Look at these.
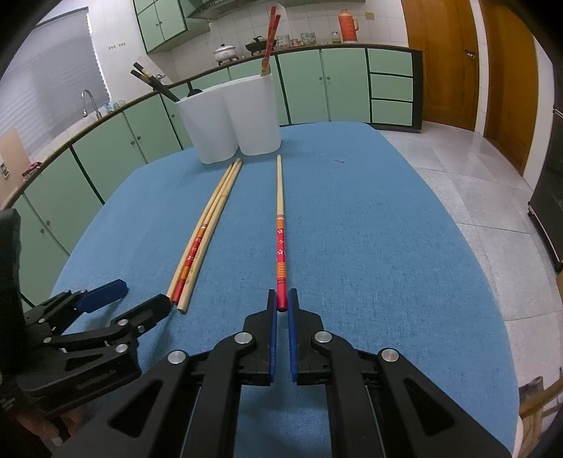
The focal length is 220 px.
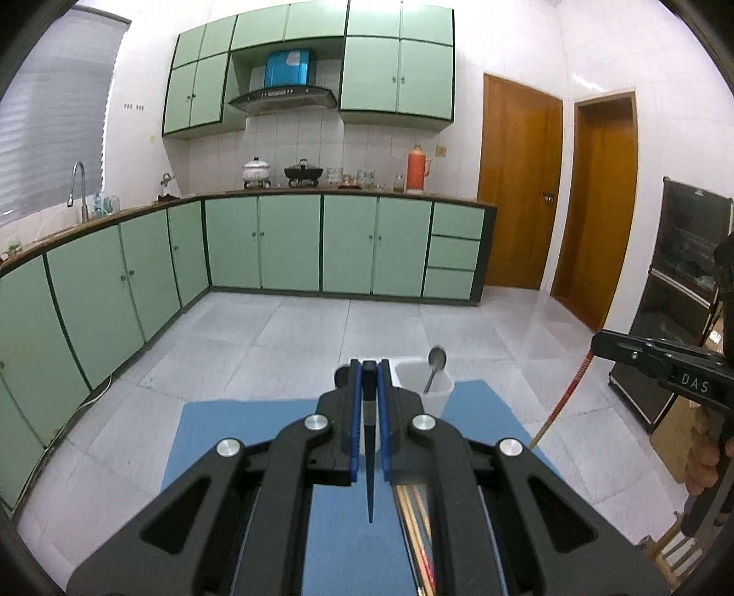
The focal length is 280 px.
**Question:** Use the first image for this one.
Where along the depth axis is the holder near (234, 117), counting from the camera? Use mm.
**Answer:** 269 mm

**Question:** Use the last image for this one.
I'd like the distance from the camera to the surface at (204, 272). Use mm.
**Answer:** 1905 mm

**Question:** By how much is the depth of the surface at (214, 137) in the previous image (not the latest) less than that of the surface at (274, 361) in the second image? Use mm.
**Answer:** 1032 mm

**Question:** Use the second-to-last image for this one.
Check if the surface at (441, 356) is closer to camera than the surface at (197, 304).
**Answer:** Yes

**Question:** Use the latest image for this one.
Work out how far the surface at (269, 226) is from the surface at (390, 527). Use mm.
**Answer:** 1896 mm

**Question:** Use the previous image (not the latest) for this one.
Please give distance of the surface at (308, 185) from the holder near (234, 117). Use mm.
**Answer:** 156 mm

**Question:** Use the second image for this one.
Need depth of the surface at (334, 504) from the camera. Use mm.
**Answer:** 279 mm

